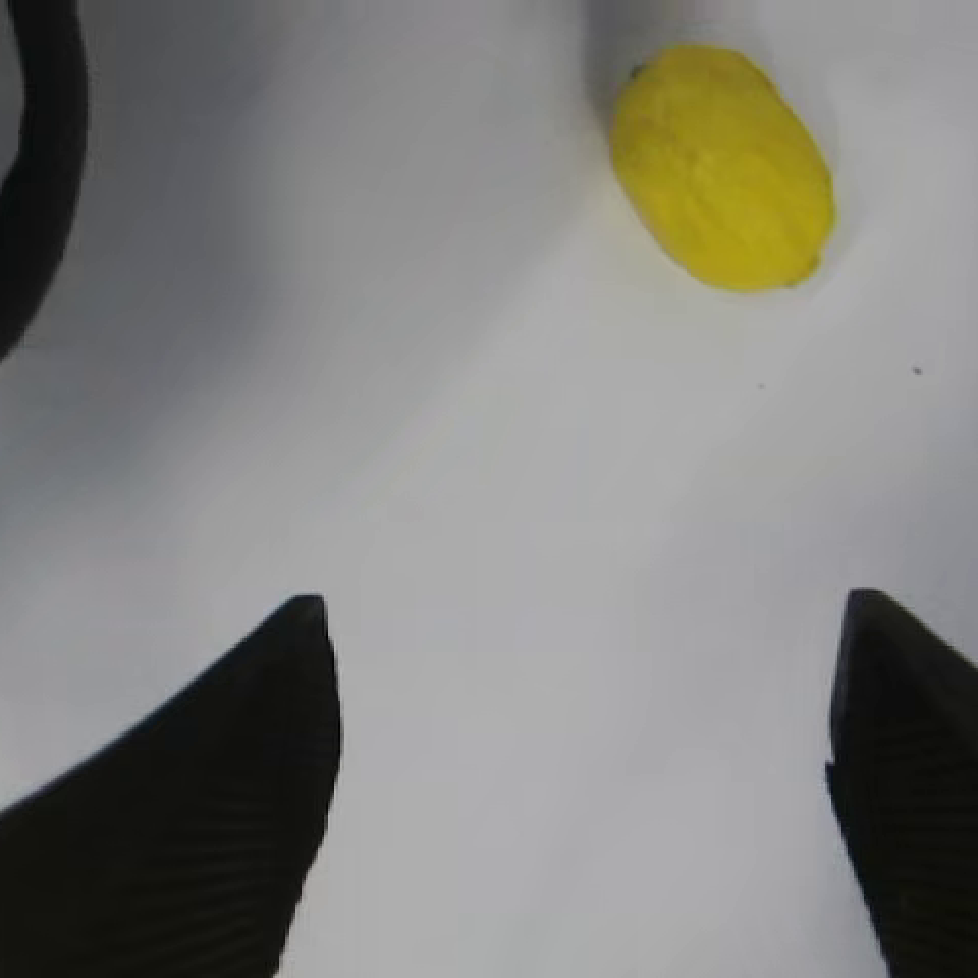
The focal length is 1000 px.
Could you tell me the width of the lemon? Close to 4.5cm.
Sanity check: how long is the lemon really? Around 6.6cm, longest side.
